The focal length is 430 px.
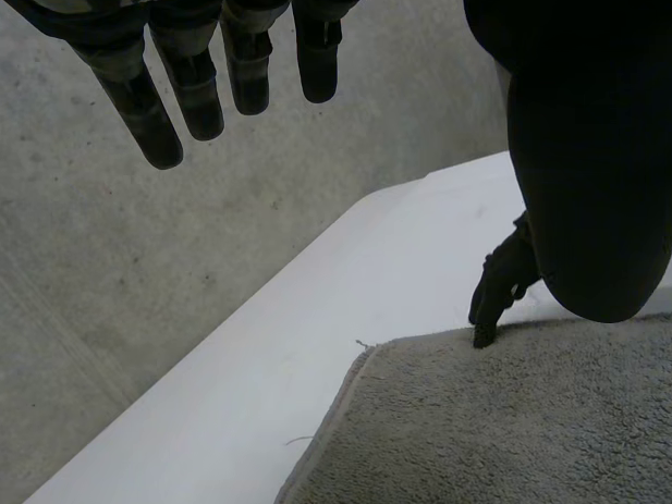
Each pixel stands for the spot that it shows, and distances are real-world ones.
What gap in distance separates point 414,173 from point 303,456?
3.071 ft

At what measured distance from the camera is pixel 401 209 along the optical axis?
762mm

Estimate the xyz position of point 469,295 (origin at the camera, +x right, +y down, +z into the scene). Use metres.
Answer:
(0.132, 0.043, 0.422)

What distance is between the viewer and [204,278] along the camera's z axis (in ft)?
2.35

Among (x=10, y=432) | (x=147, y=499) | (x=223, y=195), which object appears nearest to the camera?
(x=147, y=499)

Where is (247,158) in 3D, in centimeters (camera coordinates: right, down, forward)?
(-16.5, -17.5, 80.0)

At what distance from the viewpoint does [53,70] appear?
59.6 centimetres

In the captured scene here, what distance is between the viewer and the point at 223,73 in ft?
2.56

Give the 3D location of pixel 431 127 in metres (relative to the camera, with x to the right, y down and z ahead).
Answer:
(0.277, -0.359, 1.240)

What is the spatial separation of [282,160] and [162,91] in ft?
0.82

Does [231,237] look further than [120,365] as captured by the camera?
Yes

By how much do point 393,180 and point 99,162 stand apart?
682 mm

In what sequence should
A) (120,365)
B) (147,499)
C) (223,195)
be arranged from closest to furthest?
(147,499) < (120,365) < (223,195)

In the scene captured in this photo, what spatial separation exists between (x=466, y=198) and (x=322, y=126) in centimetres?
41.9

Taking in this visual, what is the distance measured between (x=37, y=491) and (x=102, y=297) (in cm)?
25.3

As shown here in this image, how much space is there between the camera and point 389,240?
66.0 centimetres

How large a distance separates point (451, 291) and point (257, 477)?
0.26 m

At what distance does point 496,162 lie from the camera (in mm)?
721

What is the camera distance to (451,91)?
4.386 ft

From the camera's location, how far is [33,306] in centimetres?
55.0

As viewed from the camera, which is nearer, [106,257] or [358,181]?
[106,257]

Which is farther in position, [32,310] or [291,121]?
[291,121]

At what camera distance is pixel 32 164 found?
56.7cm
